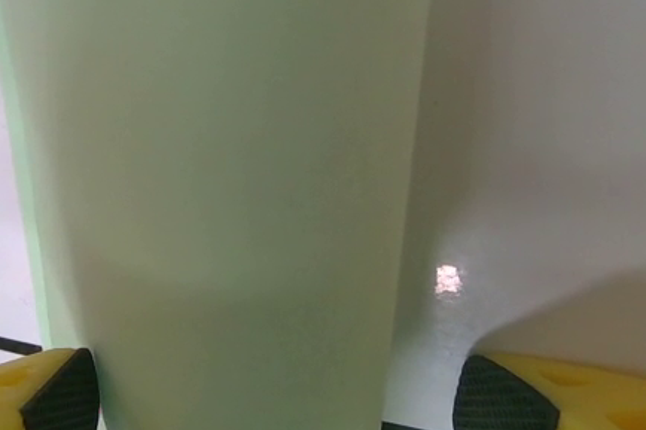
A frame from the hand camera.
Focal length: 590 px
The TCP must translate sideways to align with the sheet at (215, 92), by 10 millimeters left.
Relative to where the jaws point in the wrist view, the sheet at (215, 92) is 45 millimeters up.
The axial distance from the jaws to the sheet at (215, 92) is 7 millimeters.
